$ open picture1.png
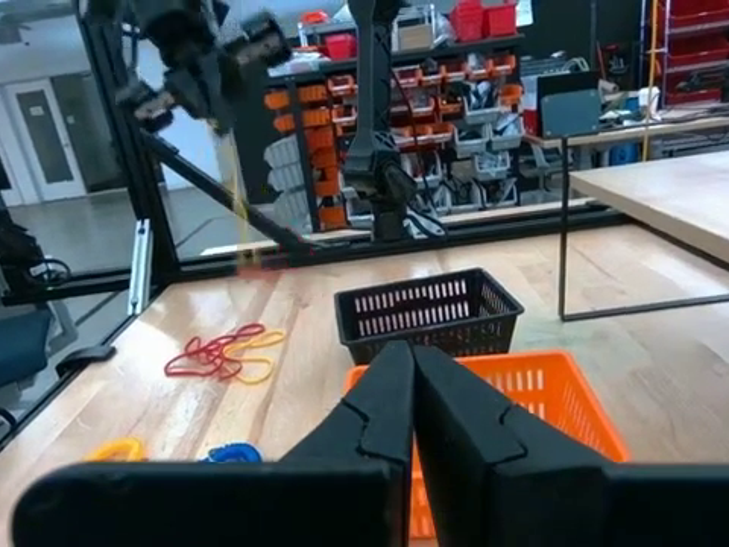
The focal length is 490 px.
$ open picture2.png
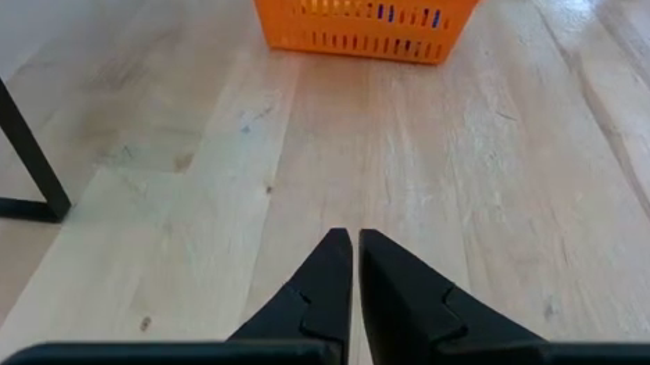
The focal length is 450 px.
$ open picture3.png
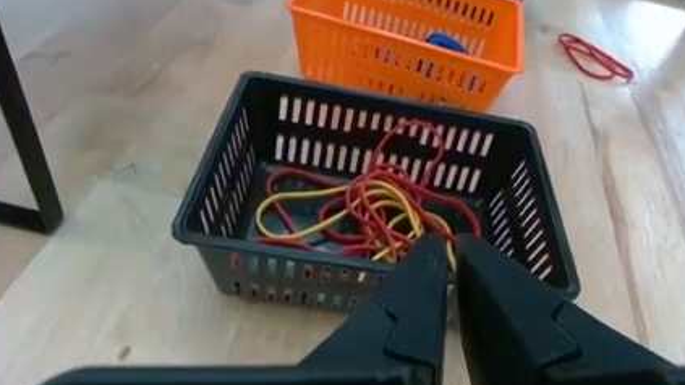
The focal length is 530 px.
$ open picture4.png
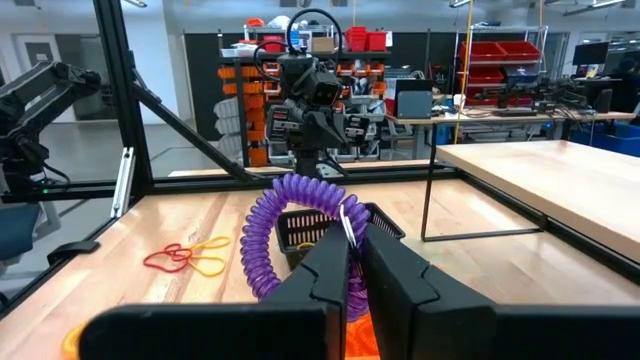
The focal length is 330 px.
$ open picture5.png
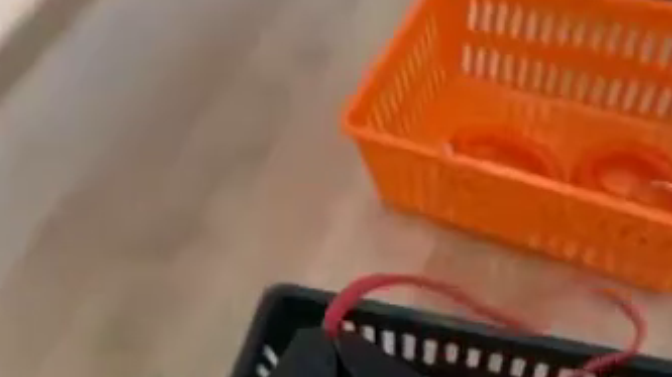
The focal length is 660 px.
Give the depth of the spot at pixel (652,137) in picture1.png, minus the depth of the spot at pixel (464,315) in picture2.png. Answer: 2.037 m
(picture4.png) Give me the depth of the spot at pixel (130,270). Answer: Approx. 0.432 m
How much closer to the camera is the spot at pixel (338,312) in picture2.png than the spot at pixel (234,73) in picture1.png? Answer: 0.426 m
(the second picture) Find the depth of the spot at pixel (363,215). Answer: Approx. 0.228 m
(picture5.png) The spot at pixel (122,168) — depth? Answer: Approx. 0.345 m
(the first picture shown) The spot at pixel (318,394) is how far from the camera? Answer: Approx. 0.434 m
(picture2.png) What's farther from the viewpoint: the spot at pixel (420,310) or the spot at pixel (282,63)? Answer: The spot at pixel (282,63)
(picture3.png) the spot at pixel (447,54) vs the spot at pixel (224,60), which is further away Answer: The spot at pixel (224,60)
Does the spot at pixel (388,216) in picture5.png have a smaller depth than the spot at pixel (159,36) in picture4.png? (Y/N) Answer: Y
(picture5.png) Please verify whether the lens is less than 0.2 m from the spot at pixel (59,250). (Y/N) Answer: N
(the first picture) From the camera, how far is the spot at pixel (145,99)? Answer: Approx. 0.505 m
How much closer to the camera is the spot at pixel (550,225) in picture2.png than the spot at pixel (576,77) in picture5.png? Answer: 0.095 m
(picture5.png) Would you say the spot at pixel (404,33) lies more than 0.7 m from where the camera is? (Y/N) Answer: N
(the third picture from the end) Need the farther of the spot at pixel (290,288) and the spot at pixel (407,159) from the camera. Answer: The spot at pixel (407,159)
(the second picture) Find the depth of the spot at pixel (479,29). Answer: Approx. 0.366 m
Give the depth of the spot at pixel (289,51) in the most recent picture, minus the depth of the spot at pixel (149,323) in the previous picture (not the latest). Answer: 0.357 m
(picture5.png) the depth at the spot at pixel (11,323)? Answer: Approx. 0.289 m
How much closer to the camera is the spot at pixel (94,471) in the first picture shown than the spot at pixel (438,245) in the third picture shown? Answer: 0.064 m
